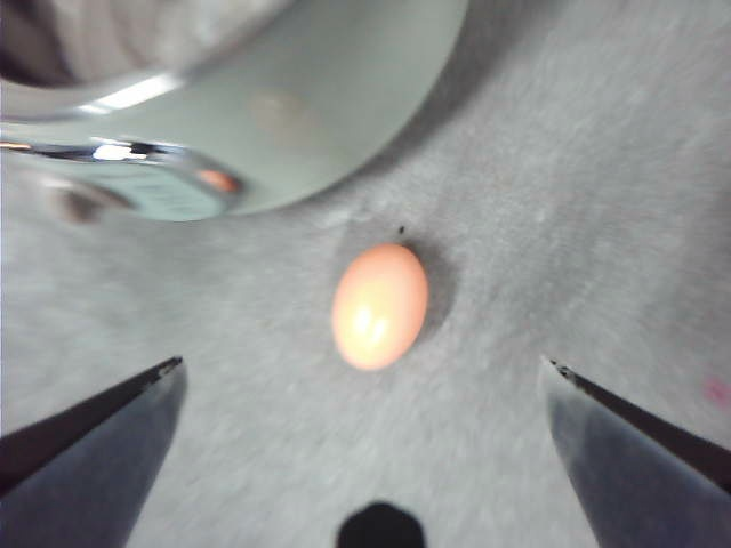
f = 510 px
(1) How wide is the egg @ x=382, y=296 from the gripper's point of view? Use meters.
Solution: Approx. 0.042 meters.
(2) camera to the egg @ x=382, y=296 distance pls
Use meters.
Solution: Approx. 0.227 meters.
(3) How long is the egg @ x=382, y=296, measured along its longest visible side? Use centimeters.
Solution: Approx. 6.0 centimeters.
